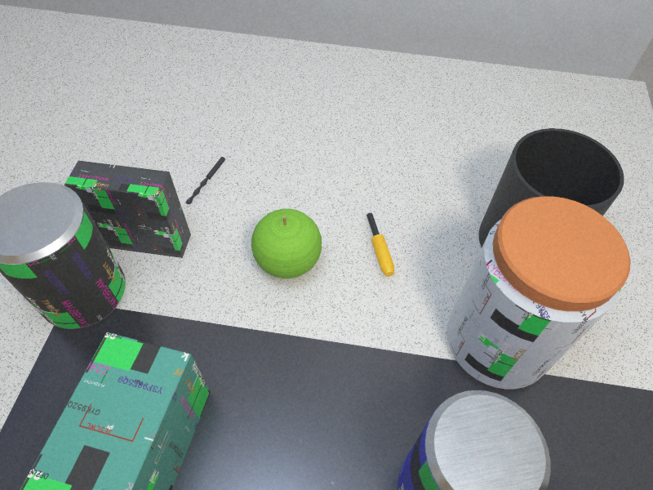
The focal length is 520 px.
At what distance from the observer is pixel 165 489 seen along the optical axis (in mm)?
355

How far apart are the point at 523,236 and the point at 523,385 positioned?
145 millimetres

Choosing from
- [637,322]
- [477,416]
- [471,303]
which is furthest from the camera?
[637,322]

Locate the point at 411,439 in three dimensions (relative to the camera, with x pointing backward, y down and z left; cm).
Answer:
(-39.1, 14.8, -6.5)

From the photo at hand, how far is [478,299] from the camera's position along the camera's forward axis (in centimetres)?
35.3

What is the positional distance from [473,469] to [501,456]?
0.017m

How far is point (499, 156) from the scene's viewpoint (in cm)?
56.5

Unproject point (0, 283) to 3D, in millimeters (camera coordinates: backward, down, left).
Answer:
(-464, 35, 294)

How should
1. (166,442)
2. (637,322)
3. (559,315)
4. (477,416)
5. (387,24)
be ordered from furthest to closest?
(387,24)
(637,322)
(166,442)
(559,315)
(477,416)

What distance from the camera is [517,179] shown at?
1.338 ft

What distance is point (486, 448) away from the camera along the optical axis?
271mm

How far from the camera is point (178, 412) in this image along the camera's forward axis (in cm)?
34.7

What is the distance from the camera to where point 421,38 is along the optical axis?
722 mm

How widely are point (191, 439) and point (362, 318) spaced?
0.168m

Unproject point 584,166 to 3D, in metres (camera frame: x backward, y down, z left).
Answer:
(-0.450, -0.069, -0.225)

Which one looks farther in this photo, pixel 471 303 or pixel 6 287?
pixel 6 287

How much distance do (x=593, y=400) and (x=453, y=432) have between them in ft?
0.654

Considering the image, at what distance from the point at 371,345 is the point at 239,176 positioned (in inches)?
9.04

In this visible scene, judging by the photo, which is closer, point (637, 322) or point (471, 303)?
point (471, 303)

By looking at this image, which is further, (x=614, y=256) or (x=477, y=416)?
(x=614, y=256)

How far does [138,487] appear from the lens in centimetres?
30.7

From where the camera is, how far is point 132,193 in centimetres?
41.0

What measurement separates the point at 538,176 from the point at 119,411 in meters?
0.402
